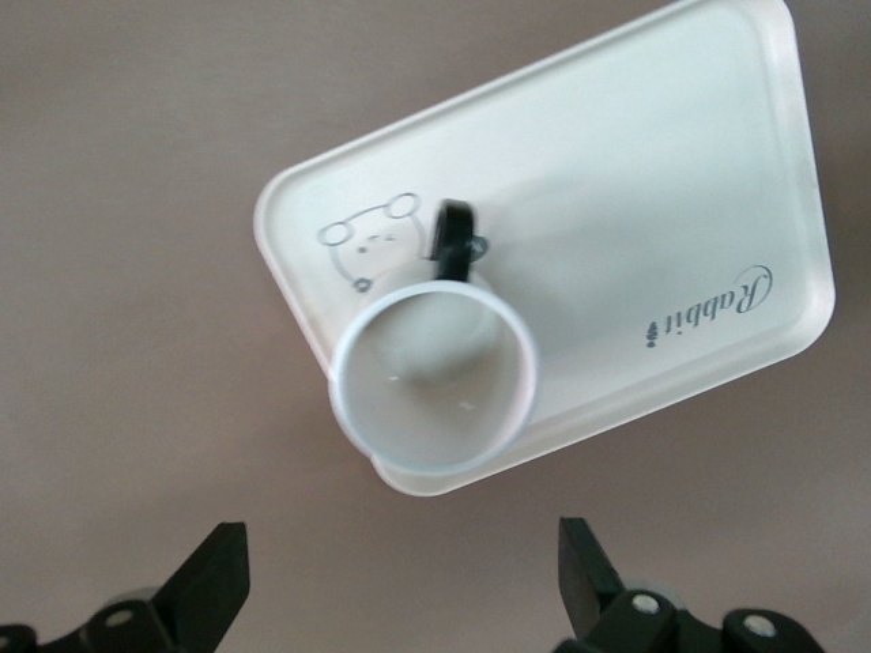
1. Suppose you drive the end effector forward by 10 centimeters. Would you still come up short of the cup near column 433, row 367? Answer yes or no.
yes
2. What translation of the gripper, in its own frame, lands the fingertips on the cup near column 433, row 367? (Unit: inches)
0.2 to the right; 1.0 up; 6.4 forward
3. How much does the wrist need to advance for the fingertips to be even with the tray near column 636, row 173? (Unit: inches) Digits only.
5.9
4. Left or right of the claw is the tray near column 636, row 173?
right
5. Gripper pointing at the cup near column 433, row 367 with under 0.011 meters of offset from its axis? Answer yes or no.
no
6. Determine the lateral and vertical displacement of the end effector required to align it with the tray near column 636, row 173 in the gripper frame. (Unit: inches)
4.8 to the right; 5.5 up
